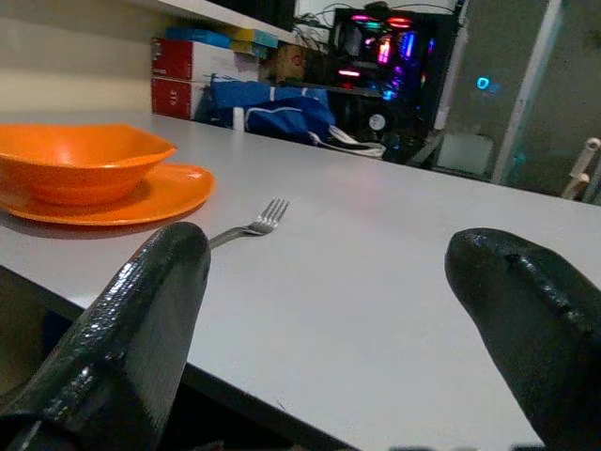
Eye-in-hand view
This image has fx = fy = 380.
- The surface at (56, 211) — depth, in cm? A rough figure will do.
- 36 centimeters.
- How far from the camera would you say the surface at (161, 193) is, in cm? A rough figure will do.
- 44 centimeters.
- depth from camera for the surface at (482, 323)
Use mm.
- 89 millimeters.
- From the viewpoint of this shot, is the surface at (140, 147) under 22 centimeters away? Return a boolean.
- False
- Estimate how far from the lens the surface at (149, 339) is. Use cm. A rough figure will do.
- 6 centimeters.
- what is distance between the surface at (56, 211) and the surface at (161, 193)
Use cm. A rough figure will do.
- 11 centimeters.
